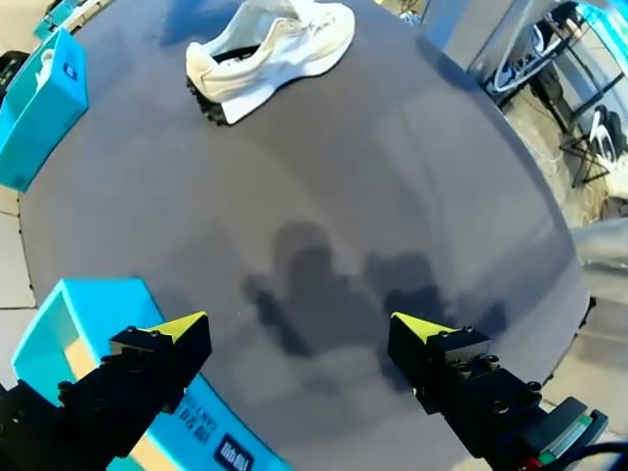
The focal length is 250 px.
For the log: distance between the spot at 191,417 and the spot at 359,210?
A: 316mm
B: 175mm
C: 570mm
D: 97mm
A: 316mm
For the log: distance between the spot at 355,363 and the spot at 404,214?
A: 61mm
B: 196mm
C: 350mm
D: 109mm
B: 196mm
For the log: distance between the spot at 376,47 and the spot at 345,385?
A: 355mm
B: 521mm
B: 521mm
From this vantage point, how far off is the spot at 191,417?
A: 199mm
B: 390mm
A: 199mm
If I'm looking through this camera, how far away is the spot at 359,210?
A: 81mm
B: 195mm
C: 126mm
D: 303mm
D: 303mm
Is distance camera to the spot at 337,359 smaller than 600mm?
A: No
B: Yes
B: Yes
